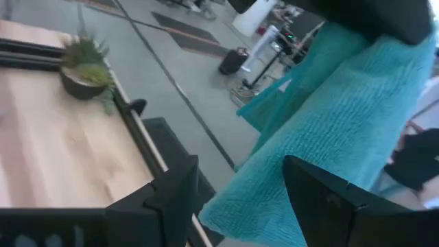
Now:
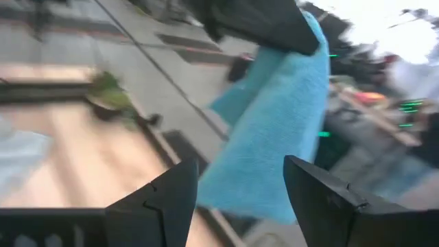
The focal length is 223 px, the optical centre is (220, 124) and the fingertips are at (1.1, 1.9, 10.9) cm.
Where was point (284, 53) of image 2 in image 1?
[368, 41]
